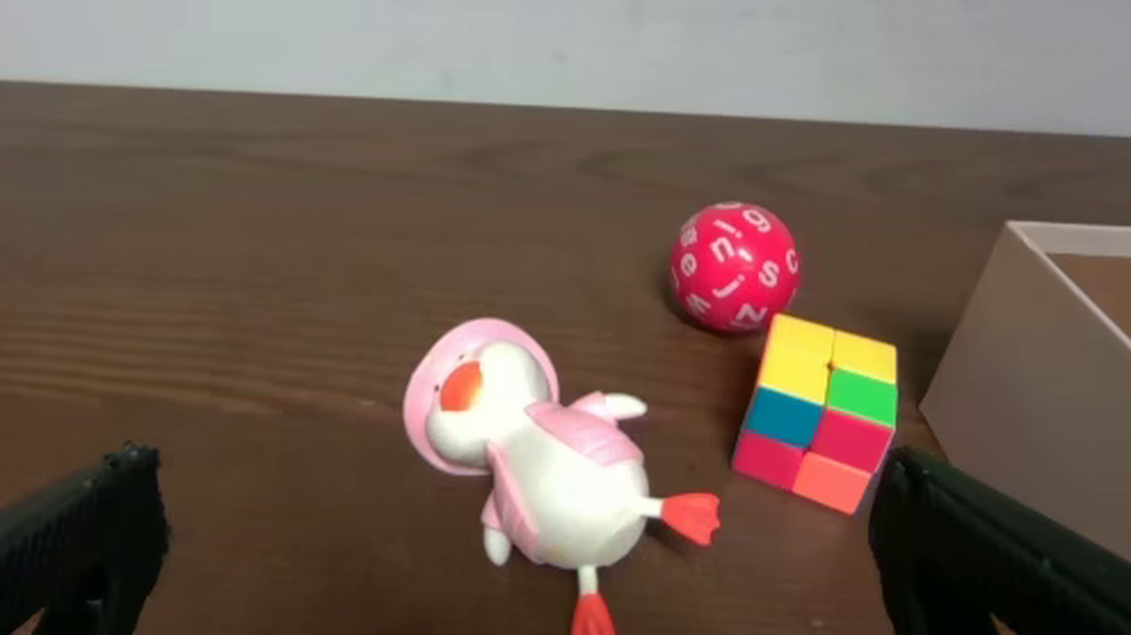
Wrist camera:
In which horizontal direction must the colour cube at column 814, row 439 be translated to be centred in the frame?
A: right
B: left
B

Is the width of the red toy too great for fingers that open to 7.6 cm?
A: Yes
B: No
B

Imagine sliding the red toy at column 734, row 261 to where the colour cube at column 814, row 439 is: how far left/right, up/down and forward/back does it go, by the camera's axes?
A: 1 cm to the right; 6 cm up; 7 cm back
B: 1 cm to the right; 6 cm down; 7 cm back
B

